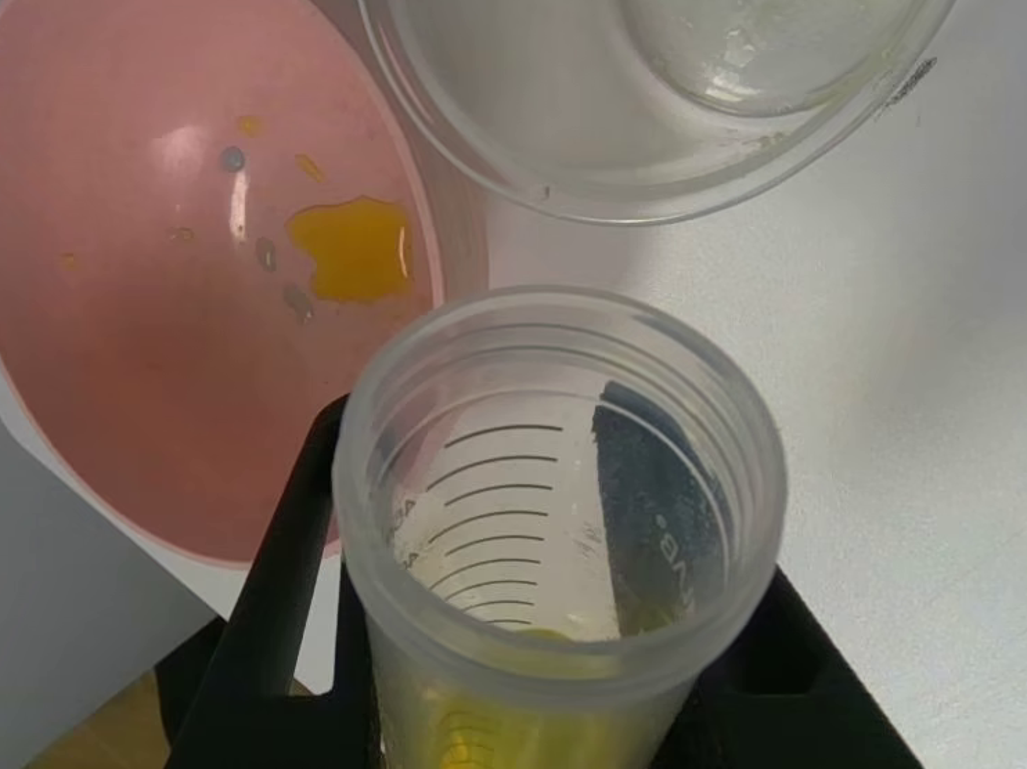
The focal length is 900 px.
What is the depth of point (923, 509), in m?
0.219
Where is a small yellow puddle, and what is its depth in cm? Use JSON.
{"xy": [353, 248], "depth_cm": 26.0}
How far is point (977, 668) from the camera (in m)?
0.226
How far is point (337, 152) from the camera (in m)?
0.251
